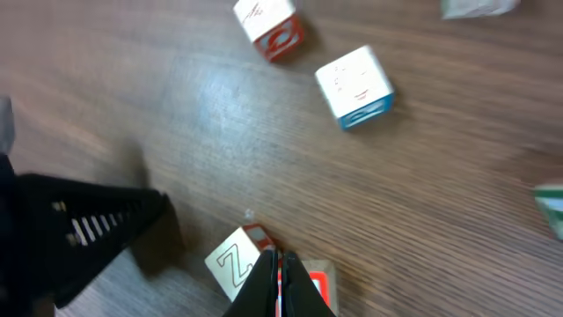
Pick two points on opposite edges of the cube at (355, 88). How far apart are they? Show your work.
True span ≈ 3.1 cm
Opposite edges: (328, 102), (385, 74)
Span in pixels = √((385 − 328)² + (102 − 74)²) = 64 px
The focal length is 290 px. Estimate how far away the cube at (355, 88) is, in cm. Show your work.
Distance = focal length × true span ÷ span in pixels = 290 × 3.1 ÷ 64 = 14.0 cm
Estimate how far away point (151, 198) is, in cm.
19.7
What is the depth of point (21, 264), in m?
0.130
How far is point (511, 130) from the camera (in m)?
0.149
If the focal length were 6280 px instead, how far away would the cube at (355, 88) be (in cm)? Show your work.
Distance = focal length × true span ÷ span in pixels = 6280 × 3.1 ÷ 64 = 304.2 cm
